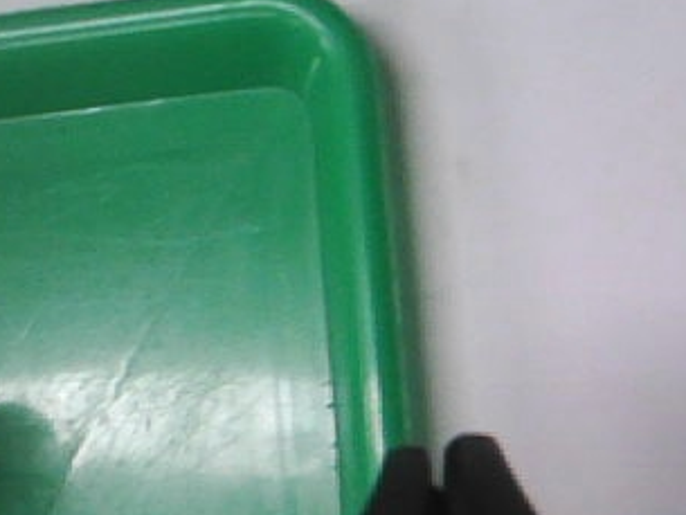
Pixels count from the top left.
distance from camera to the spot at (x=657, y=237) - 0.29m
estimated depth of the spot at (x=491, y=196) - 0.29m
Distance (the spot at (x=552, y=30), the spot at (x=657, y=237)) - 0.06m
the spot at (x=212, y=115) depth estimate - 0.31m
range to the spot at (x=304, y=412) - 0.29m
the spot at (x=552, y=30) depth (from camera) - 0.30m
